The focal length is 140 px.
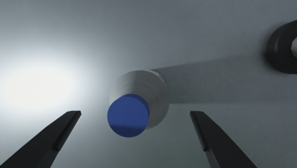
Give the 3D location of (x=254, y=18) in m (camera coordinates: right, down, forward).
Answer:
(0.184, -0.114, 0.243)

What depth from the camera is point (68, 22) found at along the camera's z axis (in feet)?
0.89

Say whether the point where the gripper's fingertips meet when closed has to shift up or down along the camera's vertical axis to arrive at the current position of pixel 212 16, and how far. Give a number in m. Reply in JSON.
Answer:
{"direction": "up", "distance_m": 0.144}

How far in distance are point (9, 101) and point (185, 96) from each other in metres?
0.37

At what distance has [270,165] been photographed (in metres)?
0.27

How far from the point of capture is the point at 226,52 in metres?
0.25

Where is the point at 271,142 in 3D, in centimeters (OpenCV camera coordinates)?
(23.0, 11.0, 26.2)

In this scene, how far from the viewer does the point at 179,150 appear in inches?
10.96

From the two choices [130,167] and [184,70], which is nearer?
[184,70]

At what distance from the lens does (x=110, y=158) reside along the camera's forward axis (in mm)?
293

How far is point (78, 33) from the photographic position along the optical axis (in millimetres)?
272

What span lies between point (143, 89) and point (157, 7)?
0.20 metres

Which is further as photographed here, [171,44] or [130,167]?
[130,167]

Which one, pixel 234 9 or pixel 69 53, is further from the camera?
pixel 69 53

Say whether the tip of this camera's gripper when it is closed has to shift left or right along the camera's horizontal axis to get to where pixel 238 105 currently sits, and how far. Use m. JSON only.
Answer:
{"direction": "right", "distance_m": 0.179}

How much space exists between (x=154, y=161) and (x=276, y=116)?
0.802ft

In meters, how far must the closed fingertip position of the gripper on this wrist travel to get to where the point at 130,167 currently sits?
0.23

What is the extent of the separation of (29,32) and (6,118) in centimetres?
19.6

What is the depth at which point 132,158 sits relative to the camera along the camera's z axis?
289mm

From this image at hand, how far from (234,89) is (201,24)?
132 millimetres

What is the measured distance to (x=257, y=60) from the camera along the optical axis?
24.9cm

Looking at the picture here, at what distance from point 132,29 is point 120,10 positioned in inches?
1.60

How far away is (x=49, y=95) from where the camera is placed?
0.954 feet

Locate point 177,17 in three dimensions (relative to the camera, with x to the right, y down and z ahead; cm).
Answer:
(5.4, -12.1, 25.3)

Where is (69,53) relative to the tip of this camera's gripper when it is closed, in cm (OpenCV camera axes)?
(-14.6, -8.5, 15.9)
